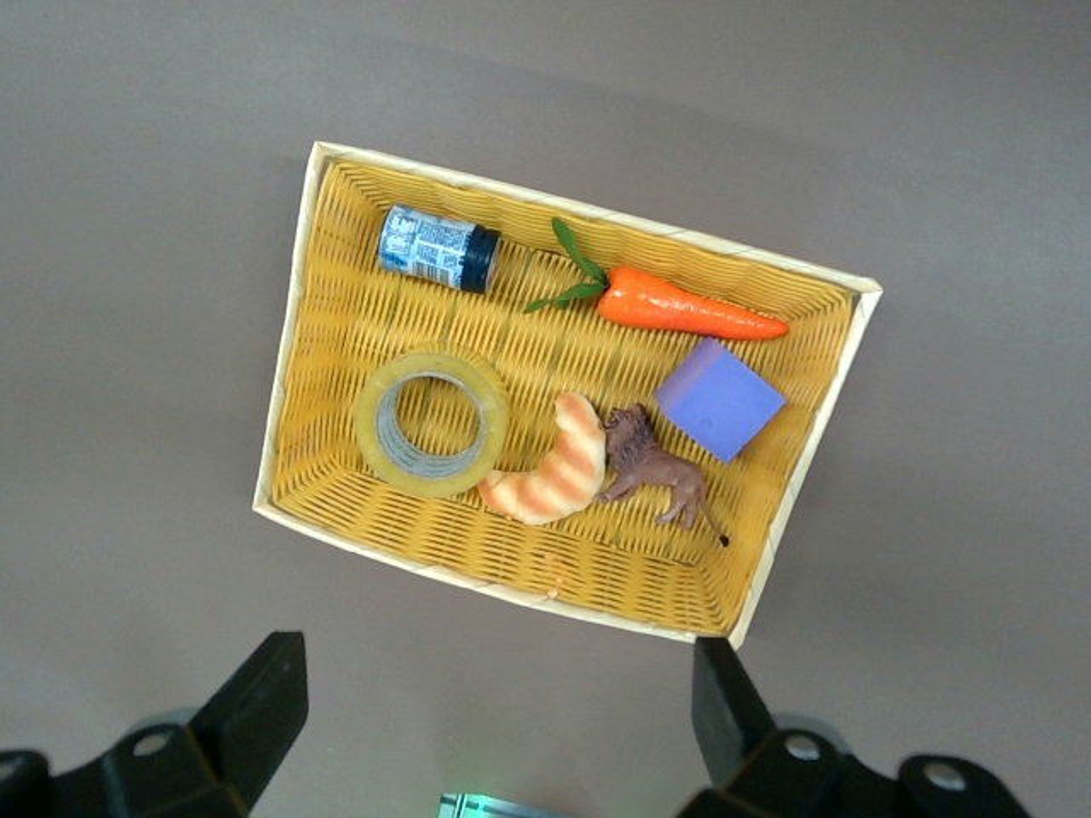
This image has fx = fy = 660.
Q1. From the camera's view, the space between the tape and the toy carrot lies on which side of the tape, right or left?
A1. right

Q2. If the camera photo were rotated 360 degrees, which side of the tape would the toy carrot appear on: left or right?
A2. right

